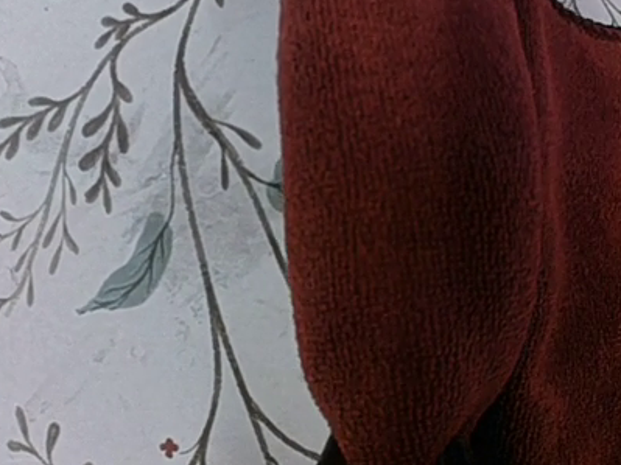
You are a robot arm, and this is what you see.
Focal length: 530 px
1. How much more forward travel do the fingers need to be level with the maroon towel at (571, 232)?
Approx. 1.6 in.
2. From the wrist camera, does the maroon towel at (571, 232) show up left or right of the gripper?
I'm going with right.
